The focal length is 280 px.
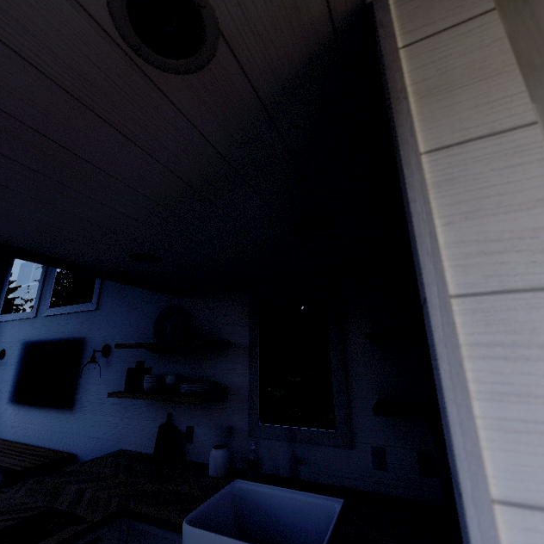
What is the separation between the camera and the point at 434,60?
447 mm

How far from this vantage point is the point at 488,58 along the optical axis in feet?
1.35

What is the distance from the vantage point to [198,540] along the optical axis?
139cm

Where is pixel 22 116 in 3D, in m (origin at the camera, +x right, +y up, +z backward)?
(-0.71, 0.44, -0.79)

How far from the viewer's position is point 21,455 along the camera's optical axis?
2.95 metres

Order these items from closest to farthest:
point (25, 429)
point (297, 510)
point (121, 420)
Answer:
1. point (297, 510)
2. point (121, 420)
3. point (25, 429)

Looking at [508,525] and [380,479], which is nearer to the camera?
[508,525]

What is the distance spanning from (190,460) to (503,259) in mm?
2821

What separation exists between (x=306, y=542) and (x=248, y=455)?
2.03ft

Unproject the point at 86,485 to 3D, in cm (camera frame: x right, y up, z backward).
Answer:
(-132, -152, -197)

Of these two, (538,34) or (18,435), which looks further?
(18,435)

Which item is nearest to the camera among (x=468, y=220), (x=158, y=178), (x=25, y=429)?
(x=468, y=220)

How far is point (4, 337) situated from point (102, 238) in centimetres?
423

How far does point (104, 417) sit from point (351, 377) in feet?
8.74

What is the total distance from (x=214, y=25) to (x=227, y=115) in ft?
0.76

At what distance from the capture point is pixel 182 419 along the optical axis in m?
2.54

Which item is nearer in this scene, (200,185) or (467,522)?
(467,522)

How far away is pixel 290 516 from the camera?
1714 millimetres

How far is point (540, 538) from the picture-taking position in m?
0.27

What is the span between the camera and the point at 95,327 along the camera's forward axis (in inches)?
133

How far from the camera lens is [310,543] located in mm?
1618

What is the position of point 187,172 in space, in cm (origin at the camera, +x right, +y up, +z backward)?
(-32, 38, -104)
